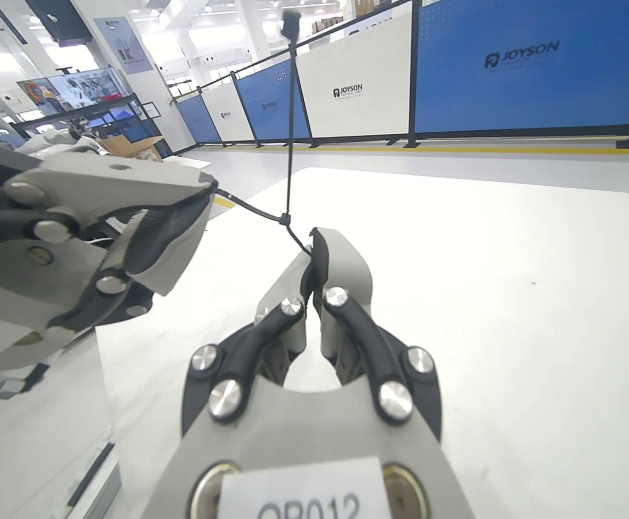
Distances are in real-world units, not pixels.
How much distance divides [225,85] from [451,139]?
323.2 cm

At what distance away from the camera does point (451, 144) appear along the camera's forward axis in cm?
196.9

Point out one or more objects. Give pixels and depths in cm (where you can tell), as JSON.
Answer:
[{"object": "table", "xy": [491, 246], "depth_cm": 27.5}, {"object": "zip tie", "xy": [291, 123]}]

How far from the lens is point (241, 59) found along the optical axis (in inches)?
187.64

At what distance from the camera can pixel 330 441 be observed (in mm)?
48

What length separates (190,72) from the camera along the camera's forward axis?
14.814 feet

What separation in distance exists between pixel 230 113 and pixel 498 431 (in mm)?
4438

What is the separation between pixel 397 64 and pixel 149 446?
2643 millimetres

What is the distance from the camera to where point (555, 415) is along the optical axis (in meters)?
0.152

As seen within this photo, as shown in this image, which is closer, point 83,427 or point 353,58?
point 83,427

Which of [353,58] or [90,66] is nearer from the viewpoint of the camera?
[353,58]

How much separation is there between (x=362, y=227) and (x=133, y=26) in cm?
552.7

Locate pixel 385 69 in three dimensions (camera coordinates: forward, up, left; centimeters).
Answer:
(201.4, 163.6, -62.1)

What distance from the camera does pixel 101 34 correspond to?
3.214 metres

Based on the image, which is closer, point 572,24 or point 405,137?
point 572,24

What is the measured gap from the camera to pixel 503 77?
5.239 ft

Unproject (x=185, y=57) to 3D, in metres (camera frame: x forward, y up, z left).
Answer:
(4.379, 3.834, 2.667)

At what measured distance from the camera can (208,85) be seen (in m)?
3.524
